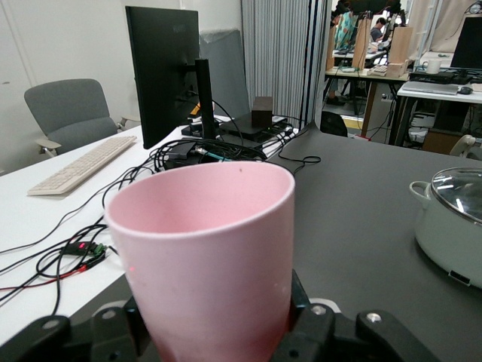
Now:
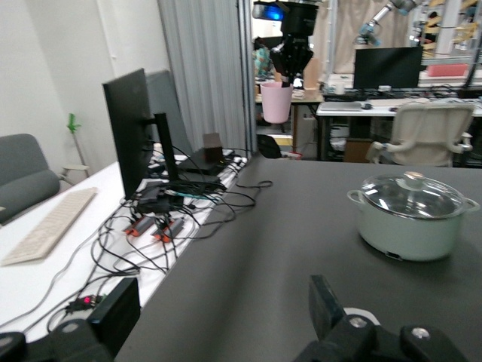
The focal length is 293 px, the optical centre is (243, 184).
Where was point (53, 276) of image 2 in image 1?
[65, 215]
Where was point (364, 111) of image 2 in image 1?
[461, 95]
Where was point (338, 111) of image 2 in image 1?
[425, 93]
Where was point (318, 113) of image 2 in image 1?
[399, 93]
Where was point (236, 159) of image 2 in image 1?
[286, 128]
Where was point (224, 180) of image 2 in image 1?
[266, 148]
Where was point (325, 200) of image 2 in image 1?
[381, 190]
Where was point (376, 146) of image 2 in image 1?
[466, 140]
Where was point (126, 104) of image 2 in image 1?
[159, 40]
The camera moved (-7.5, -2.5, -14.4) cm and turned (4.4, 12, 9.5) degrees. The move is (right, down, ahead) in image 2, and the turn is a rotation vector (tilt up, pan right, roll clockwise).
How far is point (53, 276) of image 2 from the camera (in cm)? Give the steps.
Same point in image 1: (65, 215)
Lens distortion: small
Without the rotation = (65, 215) rotated by (-4.4, -12, -9.5) degrees = (-25, 286)
Parallax in x = -25 - 53 = -78 px
Pixels from centre = -25 - 243 = -268 px
Depth = (focal length * move right - pixels from centre * move ahead) / parallax = (293 * (-7.5) - (-268) * (-14.4)) / (-78) = (-2197.5 - 3859.2) / (-78) = -6056.7 / (-78) = 77.6 cm
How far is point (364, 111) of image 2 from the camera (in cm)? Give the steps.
Same point in image 1: (461, 95)
Lens distortion: small
Without the rotation = (461, 95) rotated by (-4.4, -12, -9.5) degrees = (361, 102)
Parallax in y = 102 - 111 = -9 px, too small to triangulate
Estimated depth ≈ 222.7 cm
